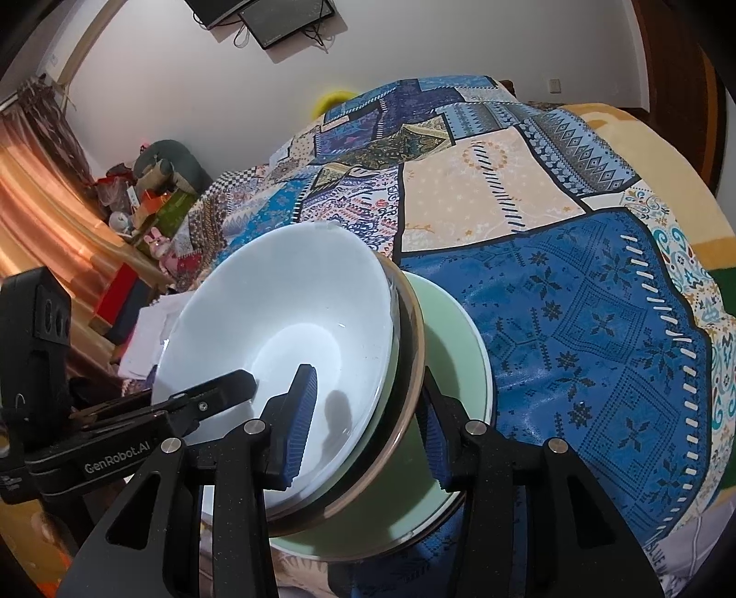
[request] Need the closer of the white bowl seen at (285, 322) and the green plate seen at (459, 350) to the camera.
[reply] Should be the green plate.
[request] Could you estimate how far the surface at (394, 90) is from the camera? Round it.
[reply] It's about 57 cm away.
[request] distance the green plate seen at (459, 350) and the white bowl seen at (285, 322)
Round it.
[reply] Somewhere around 10 cm.
